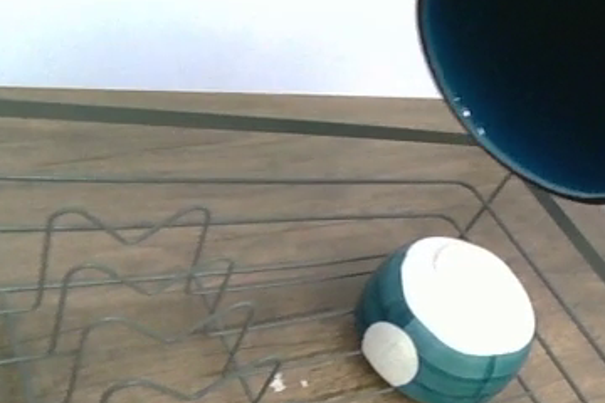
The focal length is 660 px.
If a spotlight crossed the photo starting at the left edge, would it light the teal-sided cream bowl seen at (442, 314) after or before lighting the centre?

after

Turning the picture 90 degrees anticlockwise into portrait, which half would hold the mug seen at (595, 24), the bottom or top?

top

